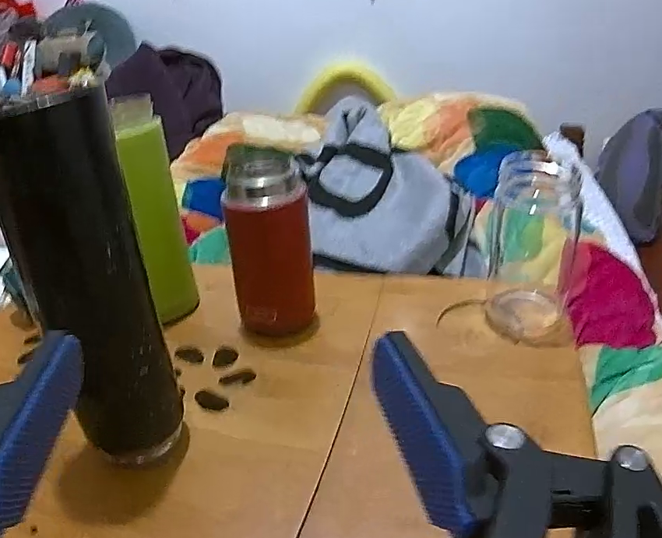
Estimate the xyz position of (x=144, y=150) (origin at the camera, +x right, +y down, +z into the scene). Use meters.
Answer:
(-0.133, -0.085, 0.321)

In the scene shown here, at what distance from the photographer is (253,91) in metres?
1.84

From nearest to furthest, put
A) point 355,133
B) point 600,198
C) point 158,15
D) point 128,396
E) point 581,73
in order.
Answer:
point 128,396, point 355,133, point 600,198, point 581,73, point 158,15

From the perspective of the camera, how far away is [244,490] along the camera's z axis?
0.24 meters

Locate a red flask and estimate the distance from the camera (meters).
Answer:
[270, 243], 0.325 meters

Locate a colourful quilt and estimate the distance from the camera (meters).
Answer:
[614, 325], 0.480 meters

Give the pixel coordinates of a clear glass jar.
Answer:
(533, 247)

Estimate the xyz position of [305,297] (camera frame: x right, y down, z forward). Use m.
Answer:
(-0.019, 0.021, 0.359)

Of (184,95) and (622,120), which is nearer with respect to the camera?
(184,95)

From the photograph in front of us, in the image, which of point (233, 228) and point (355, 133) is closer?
point (233, 228)

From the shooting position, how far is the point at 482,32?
1.55 m

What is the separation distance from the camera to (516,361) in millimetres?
321

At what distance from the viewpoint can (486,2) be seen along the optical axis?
4.886 feet

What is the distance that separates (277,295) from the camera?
34.4 centimetres

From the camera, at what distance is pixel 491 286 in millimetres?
349

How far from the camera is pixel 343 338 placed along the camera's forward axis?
0.36 m

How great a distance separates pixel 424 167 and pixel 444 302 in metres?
0.31

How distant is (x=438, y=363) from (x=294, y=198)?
5.98 inches

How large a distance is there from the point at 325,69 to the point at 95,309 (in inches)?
68.37

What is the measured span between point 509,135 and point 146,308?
33.25 inches

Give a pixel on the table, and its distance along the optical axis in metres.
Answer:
(389, 496), 0.236 metres
